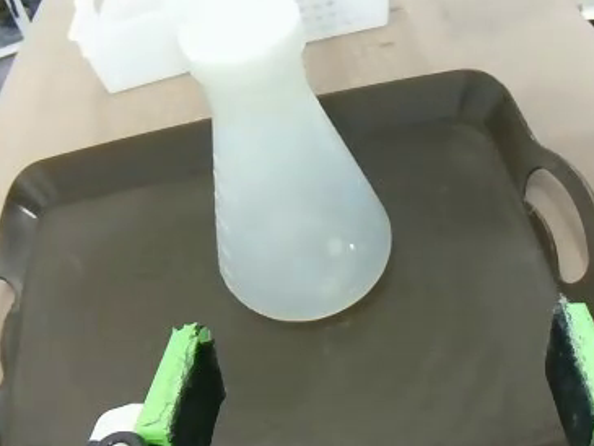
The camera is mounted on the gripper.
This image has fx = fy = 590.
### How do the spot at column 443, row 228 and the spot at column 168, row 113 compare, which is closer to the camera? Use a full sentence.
In the depth comparison of the spot at column 443, row 228 and the spot at column 168, row 113, the closer one is the spot at column 443, row 228.

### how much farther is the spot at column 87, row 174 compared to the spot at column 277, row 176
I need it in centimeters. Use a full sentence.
From the viewpoint, the spot at column 87, row 174 is farther than the spot at column 277, row 176 by approximately 17.0 cm.

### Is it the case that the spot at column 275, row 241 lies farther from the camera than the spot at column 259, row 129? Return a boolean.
True

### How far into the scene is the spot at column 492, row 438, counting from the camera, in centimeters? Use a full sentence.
The z-distance from the camera to the spot at column 492, row 438 is 27.2 cm.

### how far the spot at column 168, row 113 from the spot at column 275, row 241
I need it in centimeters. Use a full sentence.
The distance from the spot at column 168, row 113 to the spot at column 275, row 241 is 24.1 cm.

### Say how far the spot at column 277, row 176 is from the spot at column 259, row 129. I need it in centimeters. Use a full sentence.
Measured in 3D, the distance from the spot at column 277, row 176 to the spot at column 259, row 129 is 2.7 cm.

